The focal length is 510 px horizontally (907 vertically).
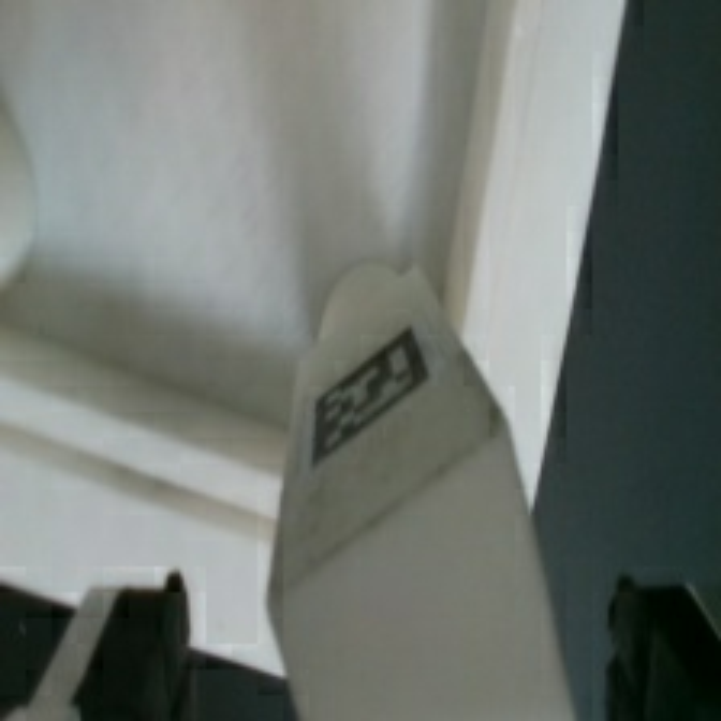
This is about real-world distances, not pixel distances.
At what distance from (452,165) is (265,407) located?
0.070m

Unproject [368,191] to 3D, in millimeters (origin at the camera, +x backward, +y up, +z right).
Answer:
(-150, 27, 1)

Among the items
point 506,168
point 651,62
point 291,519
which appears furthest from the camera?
point 651,62

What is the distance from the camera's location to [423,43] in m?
0.147

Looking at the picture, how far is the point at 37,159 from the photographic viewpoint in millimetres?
141

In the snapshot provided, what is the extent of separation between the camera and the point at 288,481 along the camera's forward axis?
0.081 m

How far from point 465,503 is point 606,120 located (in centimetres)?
12.6

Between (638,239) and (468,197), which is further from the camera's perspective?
(638,239)

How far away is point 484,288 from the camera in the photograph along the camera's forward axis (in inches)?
5.17

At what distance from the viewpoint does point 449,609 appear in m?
0.062

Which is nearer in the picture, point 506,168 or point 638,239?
point 506,168

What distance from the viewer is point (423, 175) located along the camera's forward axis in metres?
0.151

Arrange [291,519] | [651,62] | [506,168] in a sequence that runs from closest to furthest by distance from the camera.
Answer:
[291,519] < [506,168] < [651,62]

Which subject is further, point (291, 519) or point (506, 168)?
point (506, 168)

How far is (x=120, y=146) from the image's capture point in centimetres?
14.2

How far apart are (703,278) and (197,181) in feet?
0.527

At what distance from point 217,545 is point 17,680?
8.3cm

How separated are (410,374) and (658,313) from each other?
0.401 feet

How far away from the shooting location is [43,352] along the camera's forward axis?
14.0 centimetres

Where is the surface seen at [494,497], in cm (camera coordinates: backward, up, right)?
(-6.0, -0.9, 1.5)

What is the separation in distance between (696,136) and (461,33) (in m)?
0.079

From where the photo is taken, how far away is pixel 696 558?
0.592 ft

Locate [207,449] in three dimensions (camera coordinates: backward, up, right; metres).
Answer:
(-0.132, -0.014, -0.041)
